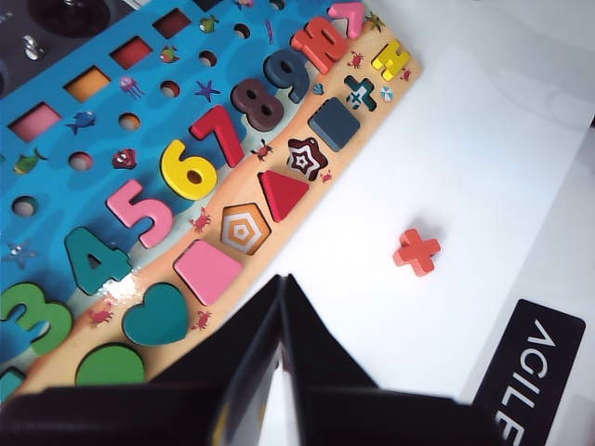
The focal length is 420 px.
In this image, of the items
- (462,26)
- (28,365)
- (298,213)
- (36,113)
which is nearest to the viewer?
(28,365)

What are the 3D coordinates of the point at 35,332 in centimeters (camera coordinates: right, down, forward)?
(-14.1, 5.7, 22.2)

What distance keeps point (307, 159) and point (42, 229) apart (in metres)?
0.18

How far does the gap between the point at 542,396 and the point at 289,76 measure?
322mm

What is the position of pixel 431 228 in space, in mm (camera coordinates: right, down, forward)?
(100, 3, 335)

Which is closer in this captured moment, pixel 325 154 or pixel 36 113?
pixel 36 113

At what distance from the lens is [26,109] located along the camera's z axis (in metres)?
0.24

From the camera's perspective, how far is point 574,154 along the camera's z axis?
1.335ft

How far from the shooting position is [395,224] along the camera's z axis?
12.89 inches

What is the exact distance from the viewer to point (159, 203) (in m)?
0.26

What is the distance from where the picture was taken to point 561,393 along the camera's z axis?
34.6 centimetres

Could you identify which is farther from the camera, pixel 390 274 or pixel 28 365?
pixel 390 274

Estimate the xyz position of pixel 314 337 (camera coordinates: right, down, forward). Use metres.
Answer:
(0.002, 0.022, 0.083)

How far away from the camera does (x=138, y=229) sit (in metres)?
0.26

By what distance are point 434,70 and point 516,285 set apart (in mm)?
209

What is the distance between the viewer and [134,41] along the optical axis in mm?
282

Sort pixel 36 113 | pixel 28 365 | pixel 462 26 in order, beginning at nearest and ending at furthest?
pixel 28 365 < pixel 36 113 < pixel 462 26

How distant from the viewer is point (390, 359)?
288 millimetres

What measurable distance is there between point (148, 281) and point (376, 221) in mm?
169

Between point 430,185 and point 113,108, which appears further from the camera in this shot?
point 430,185

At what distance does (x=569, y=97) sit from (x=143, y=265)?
43.7 cm

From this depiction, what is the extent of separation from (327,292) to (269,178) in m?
0.09

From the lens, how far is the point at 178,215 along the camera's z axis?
0.27 m
